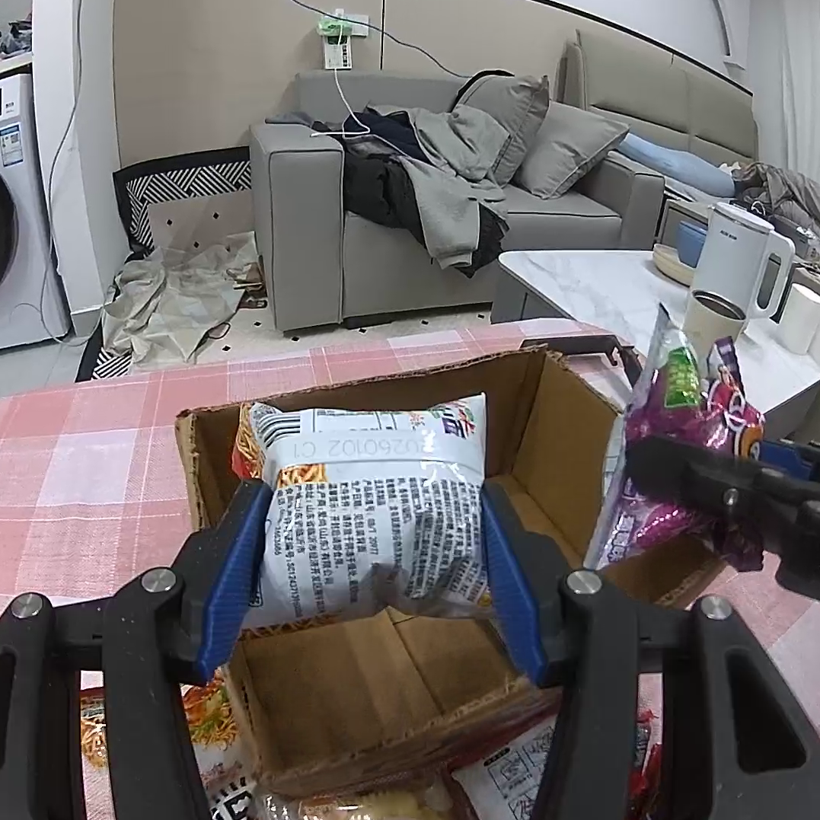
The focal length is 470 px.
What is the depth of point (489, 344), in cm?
46.4
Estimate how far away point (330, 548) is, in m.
0.100
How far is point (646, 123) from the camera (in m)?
2.207
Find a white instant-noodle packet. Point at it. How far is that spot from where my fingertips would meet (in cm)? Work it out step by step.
Where the fingertips would meet: at (373, 499), depth ≈ 13.1 cm
White instant-noodle packet: at (374, 518), depth ≈ 10.4 cm
Ahead = object depth − fingertip depth = 10.4 − 13.1 = -2.7 cm
Right of the fingertips ≈ 0.0 cm
Down from the fingertips ≈ -0.2 cm
Total distance = √(ahead² + right² + down²) = √((-2.7)² + 0.0² + (-0.2)²) = 2.7 cm
